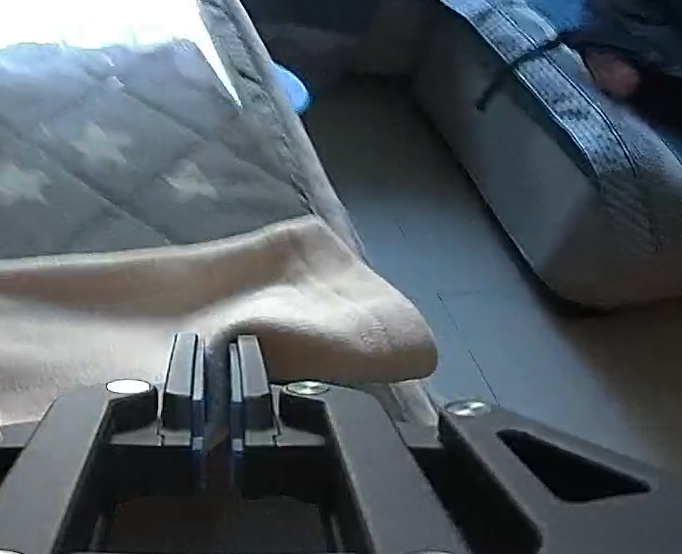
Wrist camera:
How far away from the viewer does the surface at (46,505) sit? Tell me briefly.
Answer:
About 6.6 cm from the camera.
Find the distance between the surface at (67,160) and the camera. Tell me briefly.
Answer:
Roughly 26.0 cm.
The surface at (269,257) — depth? Tell me briefly.
Answer:
21.5 cm or so.
